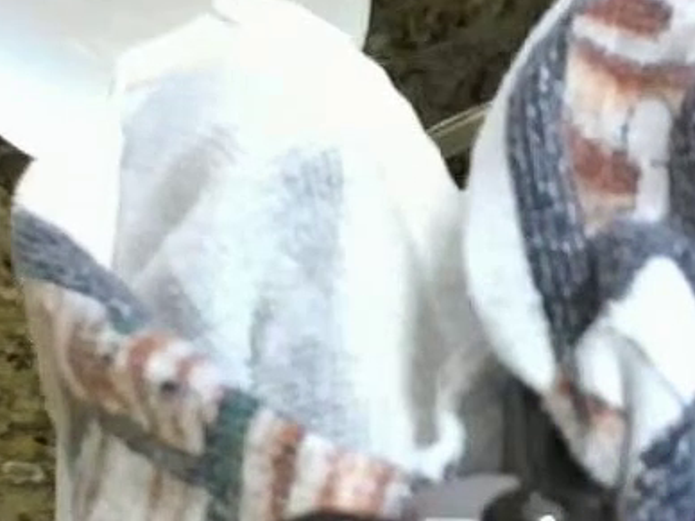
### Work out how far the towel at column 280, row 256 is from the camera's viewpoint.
16.2cm.

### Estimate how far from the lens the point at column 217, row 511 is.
15.5cm.

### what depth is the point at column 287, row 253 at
16.2cm.

